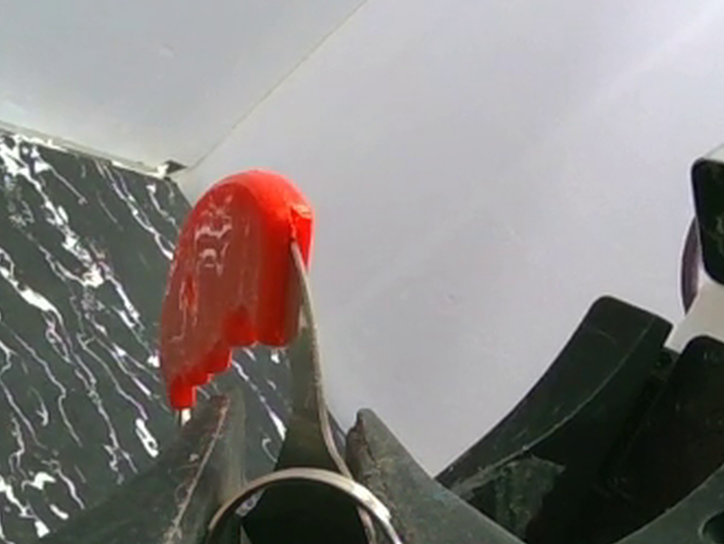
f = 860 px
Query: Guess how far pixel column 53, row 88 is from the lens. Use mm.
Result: Roughly 719 mm.
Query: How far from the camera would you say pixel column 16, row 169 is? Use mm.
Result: Roughly 654 mm.
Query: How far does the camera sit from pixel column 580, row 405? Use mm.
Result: Roughly 231 mm.
